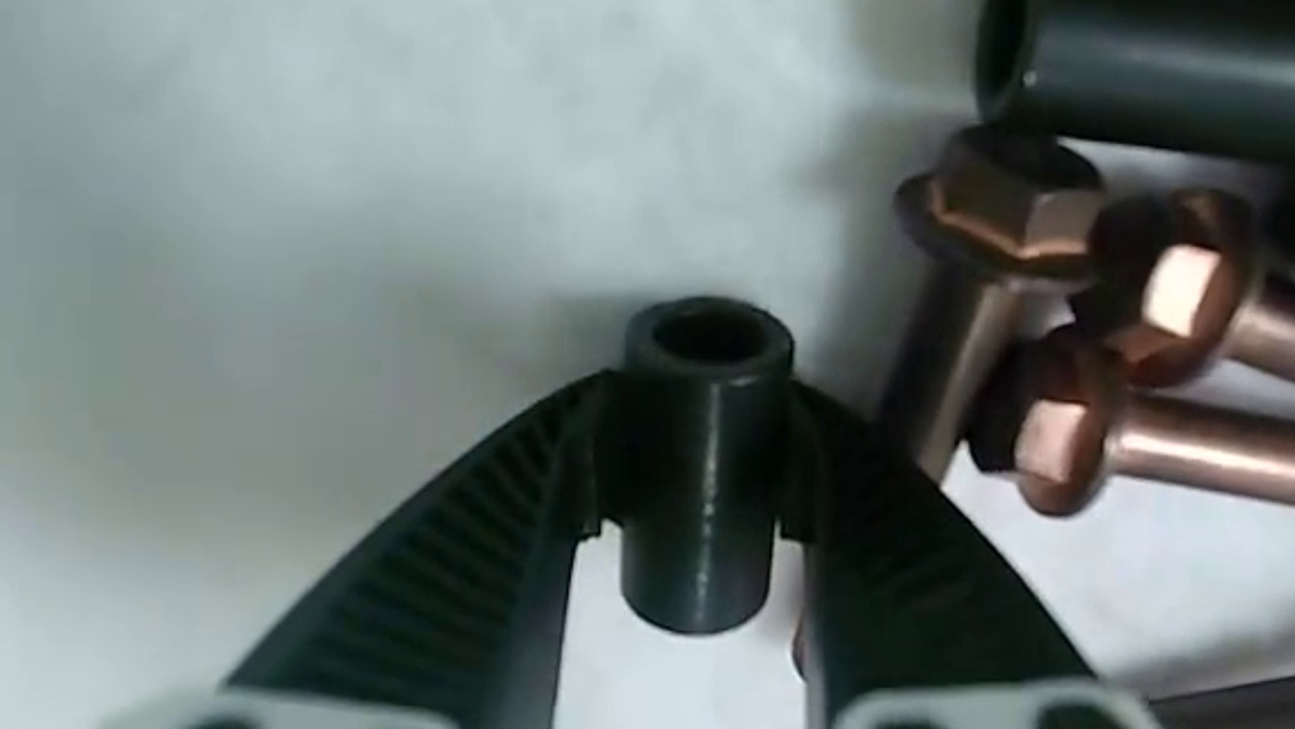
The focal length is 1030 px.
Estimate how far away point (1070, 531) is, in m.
0.14
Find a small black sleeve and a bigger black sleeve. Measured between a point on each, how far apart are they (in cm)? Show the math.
Small black sleeve: at (706, 499), depth ~ 12.1 cm
Bigger black sleeve: at (1213, 51), depth ~ 9.8 cm
Offset in the image plane ~ 6.7 cm
Depth offset = 12.1 - 9.8 = 2.3 cm
Total distance = sqrt(offset in the image plane**2 + depth offset**2) = sqrt(6.7**2 + 2.3**2) = 7.1 cm
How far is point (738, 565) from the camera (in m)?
0.13
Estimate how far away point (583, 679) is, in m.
0.16
